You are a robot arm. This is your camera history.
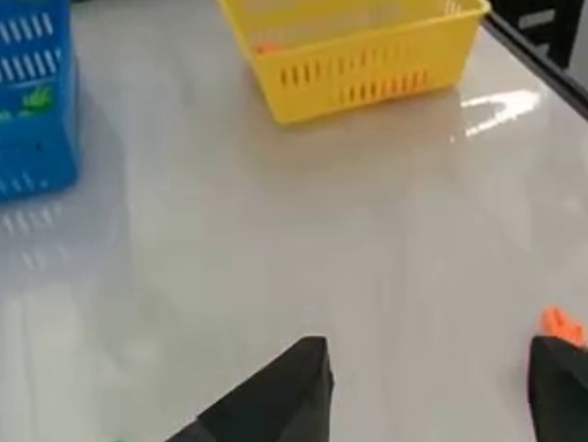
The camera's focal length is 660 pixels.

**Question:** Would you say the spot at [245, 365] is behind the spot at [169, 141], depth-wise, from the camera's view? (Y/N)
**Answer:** N

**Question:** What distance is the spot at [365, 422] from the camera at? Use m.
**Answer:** 0.273 m

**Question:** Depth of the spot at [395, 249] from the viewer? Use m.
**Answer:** 0.343 m

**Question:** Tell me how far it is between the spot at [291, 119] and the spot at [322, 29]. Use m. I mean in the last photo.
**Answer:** 0.096 m

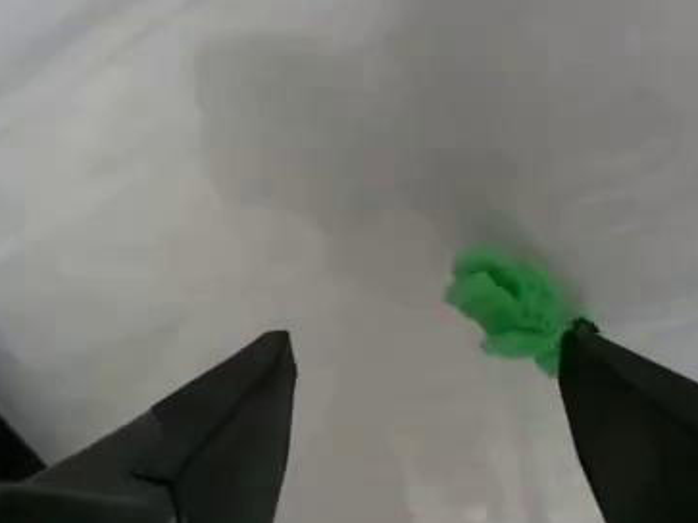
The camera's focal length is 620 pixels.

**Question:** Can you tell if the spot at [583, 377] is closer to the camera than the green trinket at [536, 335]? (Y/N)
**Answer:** Y

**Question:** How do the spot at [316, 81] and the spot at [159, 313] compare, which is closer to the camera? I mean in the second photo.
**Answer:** The spot at [316, 81]

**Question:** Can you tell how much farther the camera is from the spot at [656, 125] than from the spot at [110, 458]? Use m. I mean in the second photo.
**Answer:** 0.041 m

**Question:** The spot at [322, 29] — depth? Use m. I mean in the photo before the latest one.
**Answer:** 0.481 m

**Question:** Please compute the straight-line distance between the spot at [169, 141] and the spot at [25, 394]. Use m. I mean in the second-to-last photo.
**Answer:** 0.183 m

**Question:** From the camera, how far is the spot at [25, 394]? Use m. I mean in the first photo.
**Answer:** 0.296 m

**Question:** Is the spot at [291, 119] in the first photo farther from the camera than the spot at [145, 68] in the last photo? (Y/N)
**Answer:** Y

